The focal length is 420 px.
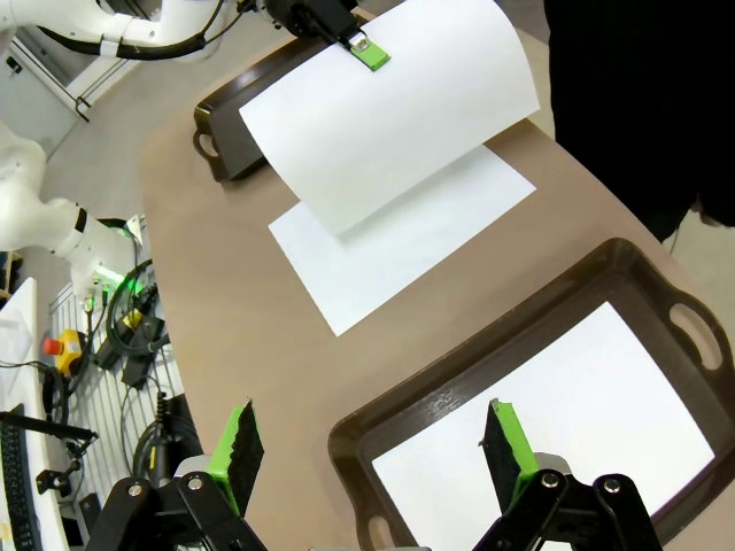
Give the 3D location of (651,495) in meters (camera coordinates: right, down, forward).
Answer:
(0.272, 0.199, 0.298)

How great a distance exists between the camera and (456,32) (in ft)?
1.178

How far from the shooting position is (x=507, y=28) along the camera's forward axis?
0.356m

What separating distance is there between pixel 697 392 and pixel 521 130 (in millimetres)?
398

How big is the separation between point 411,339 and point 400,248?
115 millimetres

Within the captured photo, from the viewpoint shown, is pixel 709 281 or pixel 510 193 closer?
pixel 510 193

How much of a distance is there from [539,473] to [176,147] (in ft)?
2.849

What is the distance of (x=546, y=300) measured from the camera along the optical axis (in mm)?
397

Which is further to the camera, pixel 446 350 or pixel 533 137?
pixel 533 137

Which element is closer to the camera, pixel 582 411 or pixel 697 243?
pixel 582 411

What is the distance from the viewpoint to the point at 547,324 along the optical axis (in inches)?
15.81

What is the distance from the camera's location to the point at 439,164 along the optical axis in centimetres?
44.2

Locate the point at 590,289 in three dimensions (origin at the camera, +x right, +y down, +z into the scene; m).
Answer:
(0.235, 0.001, 0.400)

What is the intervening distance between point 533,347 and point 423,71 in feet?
0.983

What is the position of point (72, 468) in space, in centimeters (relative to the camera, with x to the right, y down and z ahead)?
(-59.5, 36.1, 62.3)

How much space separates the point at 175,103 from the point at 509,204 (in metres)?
2.984

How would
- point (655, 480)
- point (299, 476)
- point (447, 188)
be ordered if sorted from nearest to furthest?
point (655, 480), point (299, 476), point (447, 188)

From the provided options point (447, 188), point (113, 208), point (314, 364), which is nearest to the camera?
point (314, 364)

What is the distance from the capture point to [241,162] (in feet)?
2.145

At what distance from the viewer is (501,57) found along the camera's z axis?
0.371 metres

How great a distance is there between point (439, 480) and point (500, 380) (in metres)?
0.116

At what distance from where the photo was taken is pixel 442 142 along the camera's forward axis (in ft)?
1.387

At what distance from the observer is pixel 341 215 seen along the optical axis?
45.2 cm
